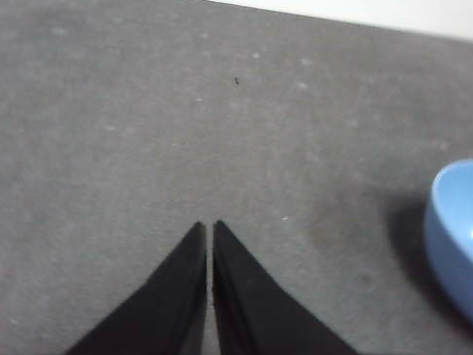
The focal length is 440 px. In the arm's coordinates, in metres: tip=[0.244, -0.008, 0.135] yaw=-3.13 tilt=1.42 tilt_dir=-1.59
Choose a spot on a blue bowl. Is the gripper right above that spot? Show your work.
Blue bowl: at (468, 220)
Going straight down, the gripper lands: below the picture
Error right in the picture ≈ 0.194 m
Error up in the picture ≈ 0.141 m
Picture right, in the arm's axes = (cos(yaw), sin(yaw)) = (cos(-3.13), sin(-3.13)) = (-1.000, -0.012)
Picture up, in the arm's axes = (-sin(yaw), cos(yaw)) = (0.012, -1.000)
Move = error right × picture right + error up × picture up = 0.194 × (-1.000, -0.012) + 0.141 × (0.012, -1.000) = (-0.192, -0.143) m
Goal = tip + move = (0.244, -0.008) + (-0.192, -0.143) = (0.052, -0.151) m
Distance to move = √((-0.192)² + (-0.143)²) = 0.239 m
Lined up (within 0.02 m)? 0.239 ≥ 0.02, so no
